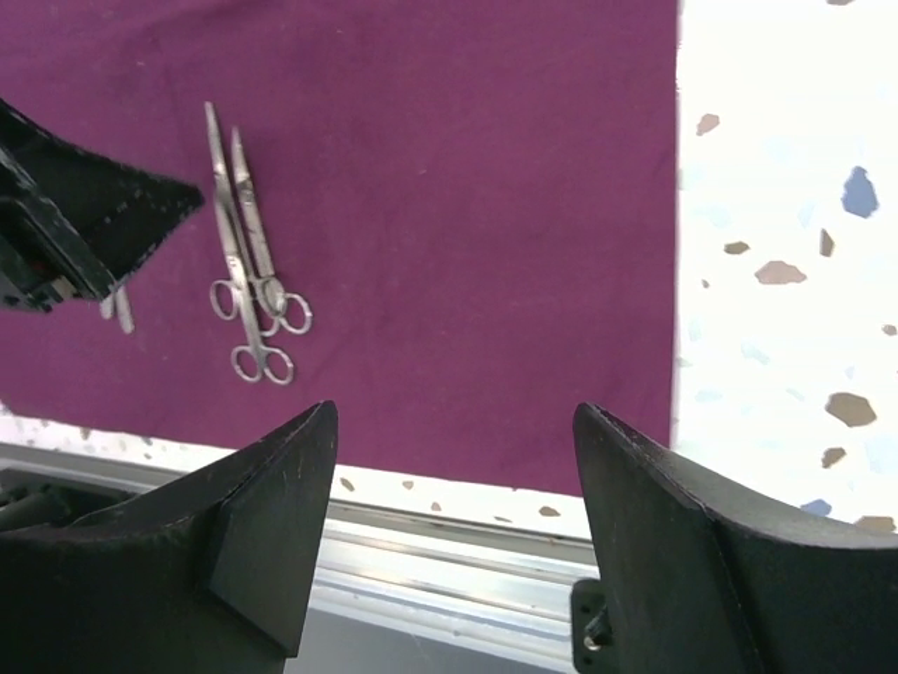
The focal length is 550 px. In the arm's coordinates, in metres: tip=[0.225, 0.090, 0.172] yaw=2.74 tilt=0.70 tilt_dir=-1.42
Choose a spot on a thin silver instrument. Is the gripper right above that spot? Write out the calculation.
Thin silver instrument: at (254, 350)
Spot straight below the gripper: (581, 298)
Offset right in the image ≈ -0.224 m
Offset up in the image ≈ -0.056 m
Image right, in the arm's axes = (cos(yaw), sin(yaw)) = (cos(2.74), sin(2.74)) = (-0.920, 0.391)
Image up, in the arm's axes = (-sin(yaw), cos(yaw)) = (-0.391, -0.920)
Move = offset right × image right + offset up × image up = -0.224 × (-0.920, 0.391) + (-0.056) × (-0.391, -0.920) = (0.228, -0.036) m
New position = tip + move = (0.225, 0.090) + (0.228, -0.036) = (0.453, 0.054) m
Length of the move = √(0.228² + (-0.036)²) = 0.231 m
Lined up (within 0.02 m)? 0.231 ≥ 0.02, so no
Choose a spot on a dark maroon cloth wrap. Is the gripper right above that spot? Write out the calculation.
Dark maroon cloth wrap: at (463, 160)
Spot straight below the gripper: (581, 298)
Offset right in the image ≈ -0.065 m
Offset up in the image ≈ 0.069 m
Image right, in the arm's axes = (cos(yaw), sin(yaw)) = (cos(2.74), sin(2.74)) = (-0.920, 0.391)
Image up, in the arm's axes = (-sin(yaw), cos(yaw)) = (-0.391, -0.920)
Move = offset right × image right + offset up × image up = -0.065 × (-0.920, 0.391) + 0.069 × (-0.391, -0.920) = (0.033, -0.089) m
New position = tip + move = (0.225, 0.090) + (0.033, -0.089) = (0.258, 0.001) m
Length of the move = √(0.033² + (-0.089)²) = 0.095 m
Lined up (within 0.02 m)? 0.095 ≥ 0.02, so no
